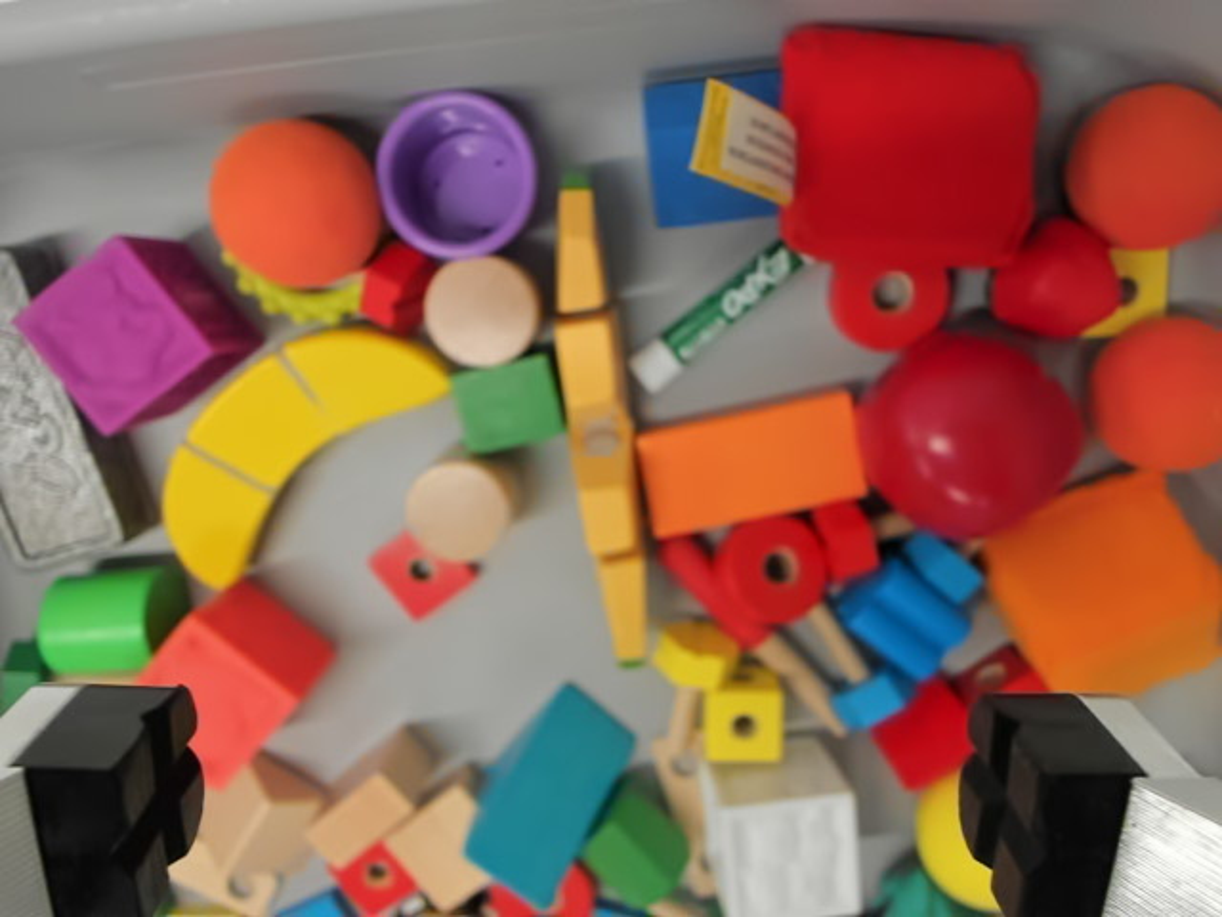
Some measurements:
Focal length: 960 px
(1) Can I get the width of the magenta cube at (x=134, y=329), in centimetres? A rough figure will do. Just the number.
Solution: 7
(2) open gripper how much for the orange block at (x=774, y=459), in centimetres? A rough figure will do. Just the number.
Solution: 4
(3) Can you estimate how long the orange block at (x=774, y=459) is, in centimetres? A rough figure will do. Just the number.
Solution: 9
(4) Say the depth of the yellow ball at (x=951, y=868). Give it in centimetres. A rough figure will do. Just the number.
Solution: 40
